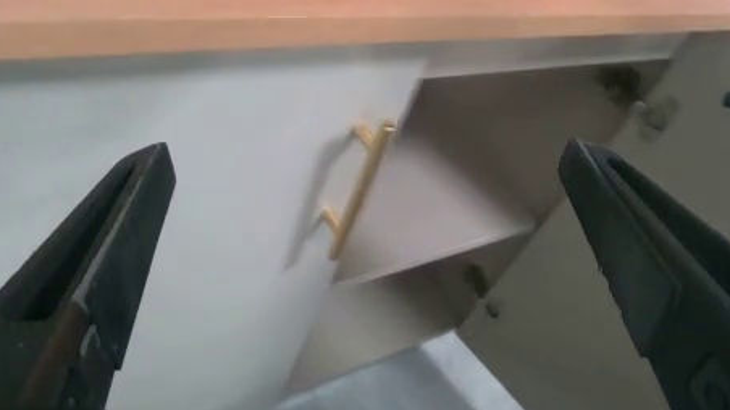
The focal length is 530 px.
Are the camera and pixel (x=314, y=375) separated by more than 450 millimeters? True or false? true
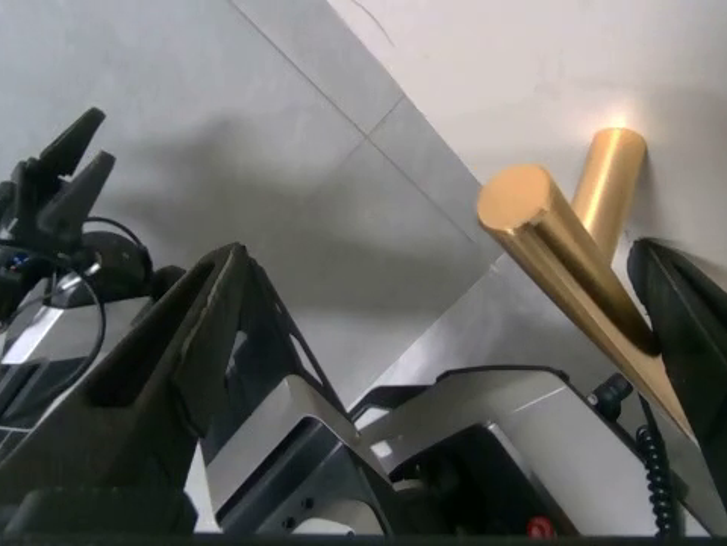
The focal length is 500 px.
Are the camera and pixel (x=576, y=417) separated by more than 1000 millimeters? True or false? false
